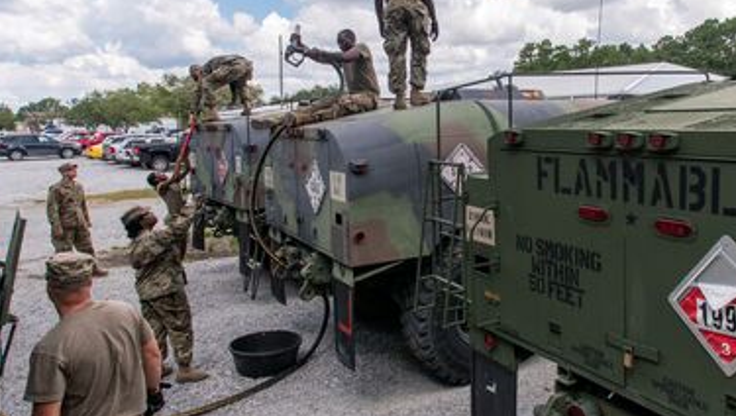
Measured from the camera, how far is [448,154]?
6404 millimetres

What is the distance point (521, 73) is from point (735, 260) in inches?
84.9

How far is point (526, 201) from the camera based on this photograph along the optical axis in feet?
13.1

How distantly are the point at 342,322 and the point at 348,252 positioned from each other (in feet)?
1.80

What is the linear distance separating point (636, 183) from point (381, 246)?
3.09m

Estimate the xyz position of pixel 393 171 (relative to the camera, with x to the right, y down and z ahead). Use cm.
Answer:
(19, -26, 620)

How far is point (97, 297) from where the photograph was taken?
413 inches

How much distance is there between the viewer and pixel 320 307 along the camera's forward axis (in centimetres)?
940

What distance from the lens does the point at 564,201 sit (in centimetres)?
372

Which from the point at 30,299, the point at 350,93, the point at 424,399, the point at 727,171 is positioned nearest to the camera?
the point at 727,171

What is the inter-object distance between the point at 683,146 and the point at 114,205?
20.2 meters

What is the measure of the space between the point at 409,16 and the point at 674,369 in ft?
16.3

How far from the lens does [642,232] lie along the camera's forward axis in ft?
10.7

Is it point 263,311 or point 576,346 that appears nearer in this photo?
point 576,346

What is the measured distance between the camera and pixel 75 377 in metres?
3.56

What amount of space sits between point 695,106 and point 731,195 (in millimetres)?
940

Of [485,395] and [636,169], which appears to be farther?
[485,395]

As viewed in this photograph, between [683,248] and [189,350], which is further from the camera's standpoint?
[189,350]

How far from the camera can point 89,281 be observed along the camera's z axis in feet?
12.1

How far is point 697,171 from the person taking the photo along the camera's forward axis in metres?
2.96

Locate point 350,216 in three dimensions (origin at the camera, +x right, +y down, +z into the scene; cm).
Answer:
(-12, 6, 607)

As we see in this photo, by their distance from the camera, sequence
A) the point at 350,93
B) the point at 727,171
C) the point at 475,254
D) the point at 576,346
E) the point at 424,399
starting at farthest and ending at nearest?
the point at 350,93 > the point at 424,399 > the point at 475,254 > the point at 576,346 > the point at 727,171

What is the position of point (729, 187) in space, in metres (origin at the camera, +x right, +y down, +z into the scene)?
(1.23, -0.07, 2.83)
